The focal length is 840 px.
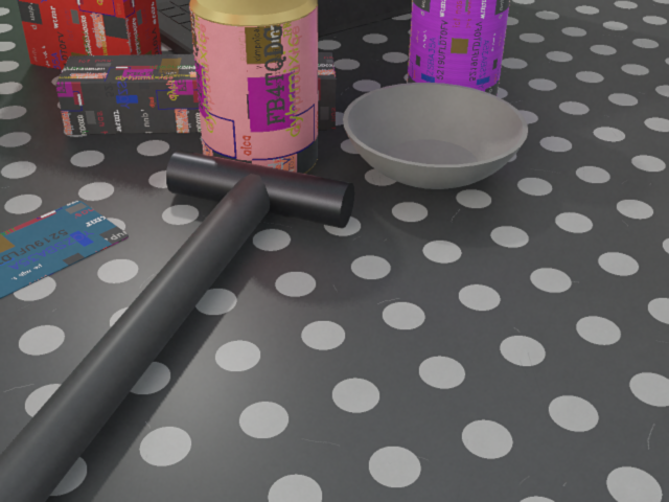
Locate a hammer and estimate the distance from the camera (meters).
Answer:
(162, 307), 0.390 meters

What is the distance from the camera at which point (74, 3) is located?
62.1cm

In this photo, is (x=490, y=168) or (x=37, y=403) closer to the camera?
(x=37, y=403)

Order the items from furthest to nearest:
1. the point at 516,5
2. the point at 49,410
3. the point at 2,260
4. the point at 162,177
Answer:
1. the point at 516,5
2. the point at 162,177
3. the point at 2,260
4. the point at 49,410

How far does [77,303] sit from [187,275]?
64mm

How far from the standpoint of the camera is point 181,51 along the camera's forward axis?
2.232 ft

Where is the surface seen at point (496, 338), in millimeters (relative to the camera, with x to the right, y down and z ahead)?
(79, 43, 410)

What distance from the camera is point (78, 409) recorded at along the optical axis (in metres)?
0.337

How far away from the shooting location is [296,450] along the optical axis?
1.153ft

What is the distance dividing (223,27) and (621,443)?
0.294 metres

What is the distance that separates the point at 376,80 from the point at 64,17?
0.242m

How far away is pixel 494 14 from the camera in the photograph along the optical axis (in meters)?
0.551

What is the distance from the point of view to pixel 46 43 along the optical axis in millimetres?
652

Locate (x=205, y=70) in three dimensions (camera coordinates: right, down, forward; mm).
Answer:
(-75, -105, 485)

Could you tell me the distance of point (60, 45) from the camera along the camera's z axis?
0.648m

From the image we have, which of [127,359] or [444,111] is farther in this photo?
[444,111]

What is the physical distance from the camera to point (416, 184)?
50.2 cm

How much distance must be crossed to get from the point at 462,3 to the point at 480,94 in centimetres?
6.0

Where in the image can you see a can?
(257, 81)

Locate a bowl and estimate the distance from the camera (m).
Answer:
(434, 133), 0.568 m
